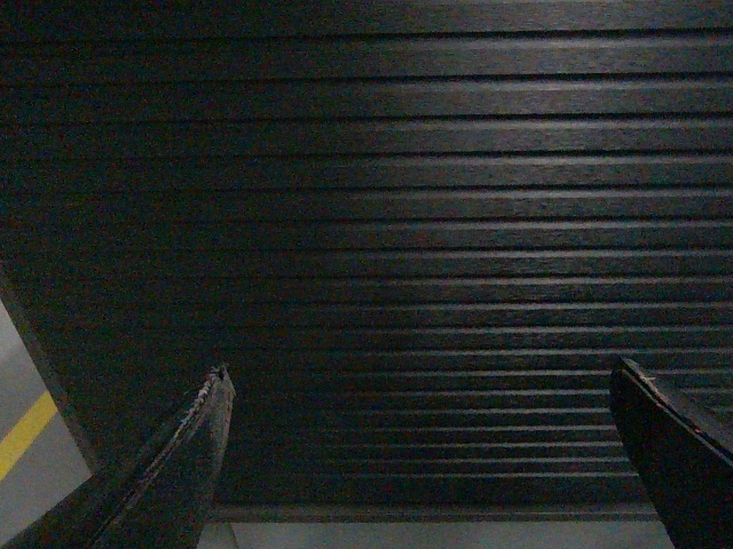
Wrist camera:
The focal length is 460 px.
When the spot at pixel 57,223 and the spot at pixel 115,501 are compared by camera distance, the farther is the spot at pixel 57,223.
The distance separating the spot at pixel 355,39 and the spot at pixel 115,501 is roughly 252 mm.
Depth comparison of the spot at pixel 199,236 and the spot at pixel 355,39: the farther is the spot at pixel 199,236.
From the viewpoint of this photo, the spot at pixel 361,479 is 448 mm away.
The range from the camera to the spot at pixel 10,162 is 287 mm.
